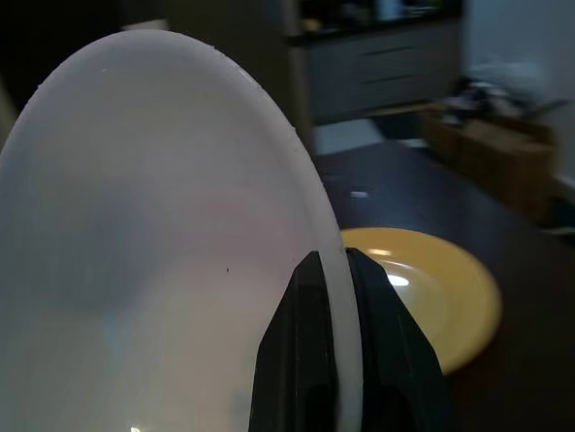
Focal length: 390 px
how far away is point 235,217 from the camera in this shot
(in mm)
125
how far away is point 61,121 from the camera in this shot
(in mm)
119
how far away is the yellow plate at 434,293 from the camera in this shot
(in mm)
345
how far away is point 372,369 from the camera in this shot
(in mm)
66
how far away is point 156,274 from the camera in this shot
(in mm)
146
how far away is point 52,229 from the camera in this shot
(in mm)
141
